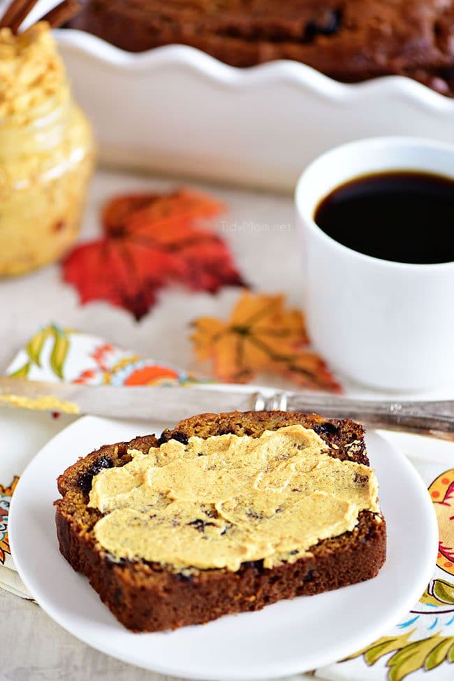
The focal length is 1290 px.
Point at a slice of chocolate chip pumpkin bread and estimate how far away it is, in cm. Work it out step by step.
Pixel: (223, 517)
Opposite edges: (58, 537), (376, 495)
Size in the image = sqrt((376 - 58)^2 + (537 - 495)^2) = 321 px
Real size ≈ 10.0 cm
Distance = focal length * real size / size in the image = 1290 * 10.0 / 321 = 40.2 cm
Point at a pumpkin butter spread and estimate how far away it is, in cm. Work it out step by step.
Pixel: (229, 500)
Opposite edges: (89, 505), (376, 486)
Size in the image = sqrt((376 - 89)^2 + (505 - 486)^2) = 288 px
Real size ≈ 9.1 cm
Distance = focal length * real size / size in the image = 1290 * 9.1 / 288 = 40.8 cm
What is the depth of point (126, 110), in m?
0.604
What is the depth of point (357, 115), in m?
0.562
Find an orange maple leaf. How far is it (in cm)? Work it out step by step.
Pixel: (260, 343)
Opposite edges: (193, 325), (339, 385)
Size in the image = sqrt((339 - 193)^2 + (385 - 325)^2) = 158 px
Real size ≈ 6.6 cm
Distance = focal length * real size / size in the image = 1290 * 6.6 / 158 = 53.9 cm
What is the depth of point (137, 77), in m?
0.582
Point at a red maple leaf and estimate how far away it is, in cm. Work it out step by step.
Pixel: (151, 252)
Opposite edges: (63, 273), (218, 236)
Size in the image = sqrt((218 - 63)^2 + (273 - 236)^2) = 159 px
Real size ≈ 7.4 cm
Distance = focal length * real size / size in the image = 1290 * 7.4 / 159 = 60.0 cm
